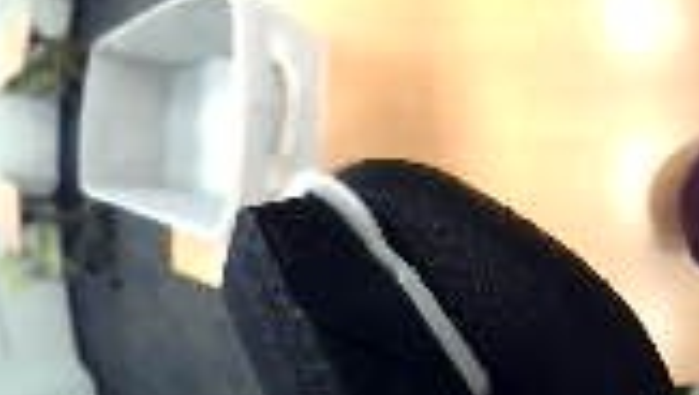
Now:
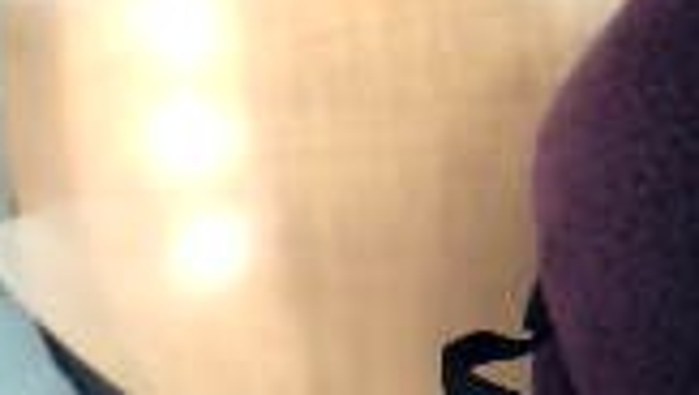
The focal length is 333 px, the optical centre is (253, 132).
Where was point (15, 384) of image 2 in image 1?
[31, 374]
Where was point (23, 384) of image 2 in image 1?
[39, 376]
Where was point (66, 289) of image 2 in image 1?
hidden
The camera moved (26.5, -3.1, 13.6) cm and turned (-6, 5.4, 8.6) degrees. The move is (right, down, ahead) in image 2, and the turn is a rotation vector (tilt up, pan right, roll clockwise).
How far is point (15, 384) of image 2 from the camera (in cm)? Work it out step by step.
In image 1: (31, 374)
Lens distortion: too large to triangulate
Depth ≈ 198.6 cm
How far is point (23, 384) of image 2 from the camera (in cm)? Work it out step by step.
In image 1: (39, 376)
Lens distortion: too large to triangulate
Depth ≈ 204.2 cm
